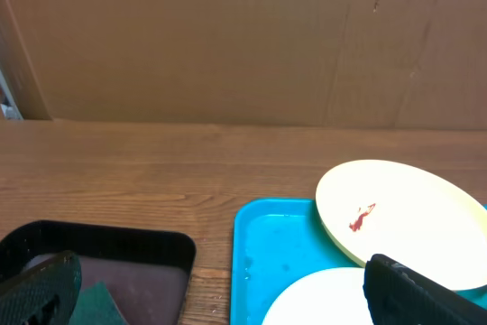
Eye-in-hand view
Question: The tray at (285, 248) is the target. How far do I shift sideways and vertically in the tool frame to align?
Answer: Move the gripper 69 mm right and 151 mm down.

